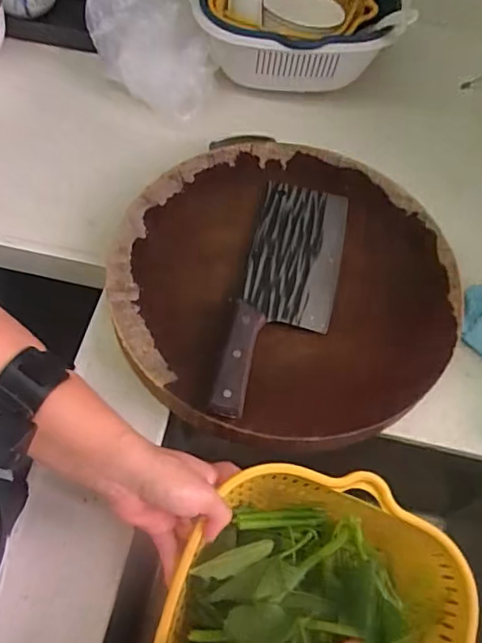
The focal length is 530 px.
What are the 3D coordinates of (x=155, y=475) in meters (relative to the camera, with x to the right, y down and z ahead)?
(-0.061, 0.109, 0.365)

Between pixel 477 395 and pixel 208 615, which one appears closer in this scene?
pixel 208 615

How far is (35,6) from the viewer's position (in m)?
0.790

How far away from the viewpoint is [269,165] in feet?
2.140

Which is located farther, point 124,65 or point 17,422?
point 124,65

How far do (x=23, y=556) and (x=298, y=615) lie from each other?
23.7 cm

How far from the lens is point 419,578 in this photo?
1.497 ft

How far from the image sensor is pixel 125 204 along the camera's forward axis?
2.008 ft

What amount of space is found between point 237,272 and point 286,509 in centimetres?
24.4

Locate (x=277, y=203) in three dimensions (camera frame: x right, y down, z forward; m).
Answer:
(0.041, -0.132, 0.618)

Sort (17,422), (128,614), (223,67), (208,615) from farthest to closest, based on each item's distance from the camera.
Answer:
(223,67) > (128,614) > (208,615) > (17,422)

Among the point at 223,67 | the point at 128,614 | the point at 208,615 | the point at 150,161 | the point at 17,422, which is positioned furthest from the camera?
the point at 223,67

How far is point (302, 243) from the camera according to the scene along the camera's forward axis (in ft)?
1.909

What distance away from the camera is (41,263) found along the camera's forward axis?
0.623 metres

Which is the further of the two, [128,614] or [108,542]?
[128,614]

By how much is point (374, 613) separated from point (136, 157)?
55.6cm

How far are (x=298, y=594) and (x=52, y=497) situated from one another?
0.752 feet

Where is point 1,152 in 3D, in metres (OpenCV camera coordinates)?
(-0.310, -0.217, 0.689)

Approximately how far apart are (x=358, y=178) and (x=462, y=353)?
0.768 ft

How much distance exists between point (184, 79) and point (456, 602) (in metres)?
0.667

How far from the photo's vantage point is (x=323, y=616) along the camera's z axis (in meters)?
0.393

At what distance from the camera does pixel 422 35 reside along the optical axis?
89.6 cm

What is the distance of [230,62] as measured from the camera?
72.7 centimetres
